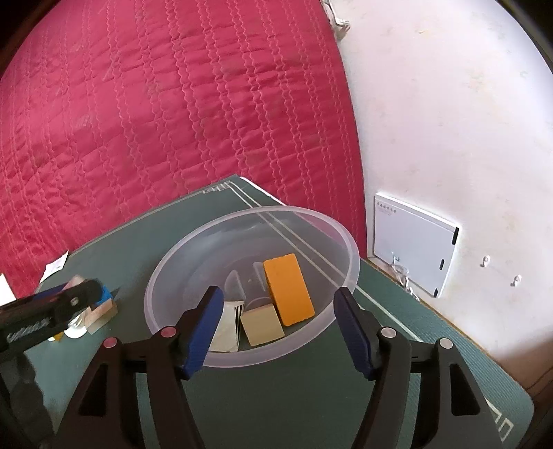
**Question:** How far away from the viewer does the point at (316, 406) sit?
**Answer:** about 0.110 meters

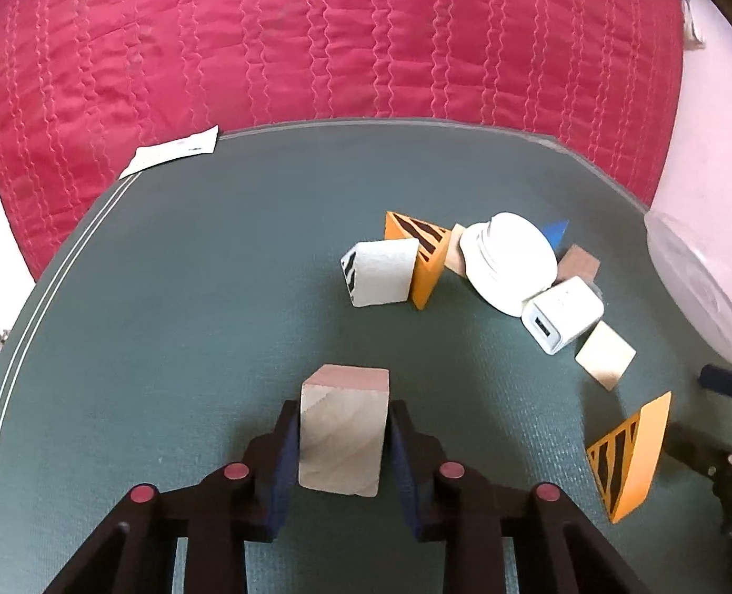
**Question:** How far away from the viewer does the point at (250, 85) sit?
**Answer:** about 0.408 meters

